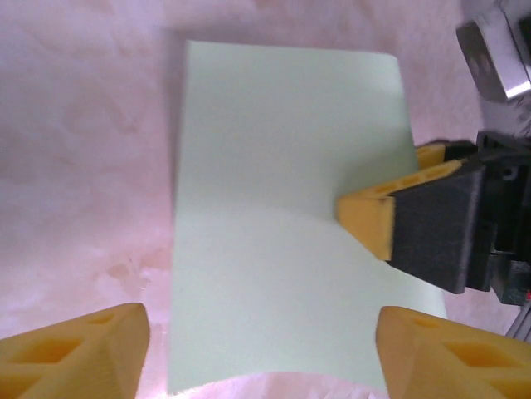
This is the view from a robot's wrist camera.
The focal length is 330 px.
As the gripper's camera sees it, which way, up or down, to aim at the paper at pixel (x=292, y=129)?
up

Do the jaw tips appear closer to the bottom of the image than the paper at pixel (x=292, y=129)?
yes

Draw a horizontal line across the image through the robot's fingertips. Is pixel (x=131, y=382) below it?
yes

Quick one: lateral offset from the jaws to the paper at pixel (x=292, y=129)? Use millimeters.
17 to the right

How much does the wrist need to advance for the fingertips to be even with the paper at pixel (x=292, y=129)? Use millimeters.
117

